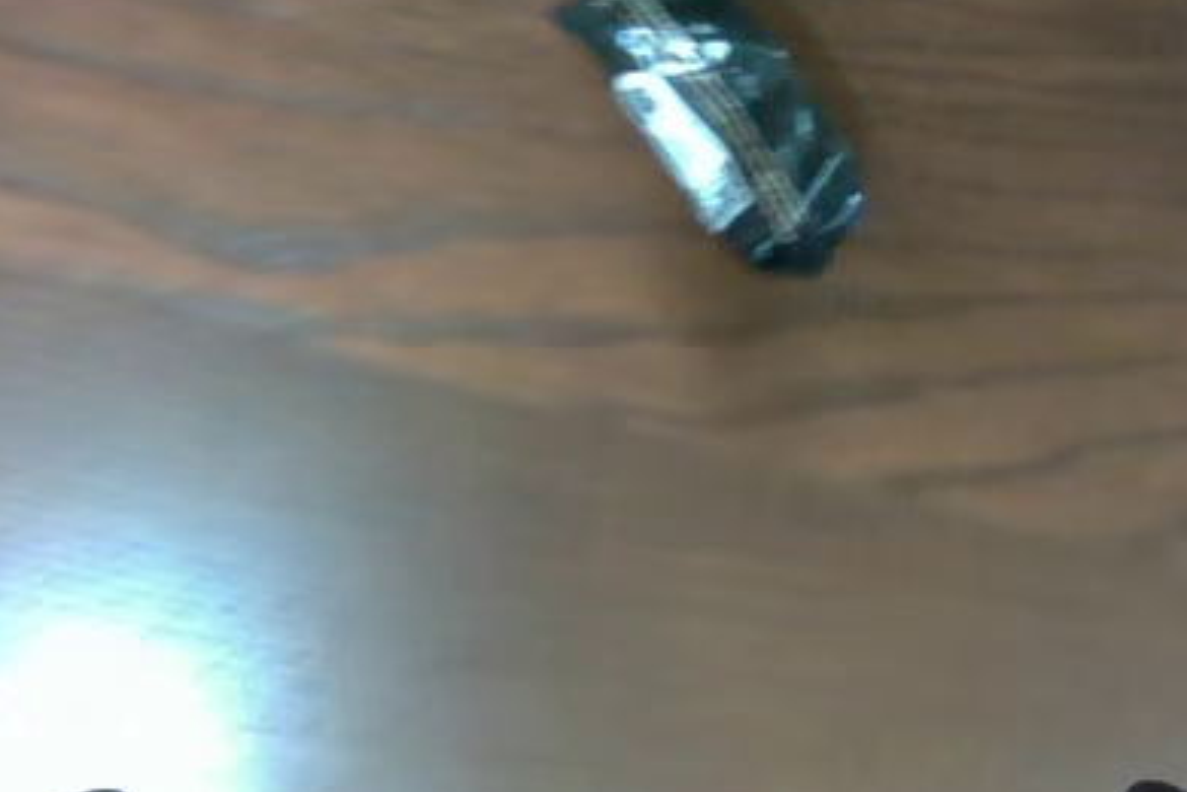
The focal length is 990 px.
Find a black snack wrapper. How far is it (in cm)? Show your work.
Position in the image: (710, 92)
Endpoints: (662, 154), (793, 61)
Size in pixels = sqrt((793 - 662)**2 + (154 - 61)**2) = 161 px
Physical size ~ 3.4 cm
Distance from the camera = focal length * physical size / size in pixels = 990 * 3.4 / 161 = 20.9 cm
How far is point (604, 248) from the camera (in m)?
0.23
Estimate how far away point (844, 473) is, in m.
0.24
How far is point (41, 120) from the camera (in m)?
0.22
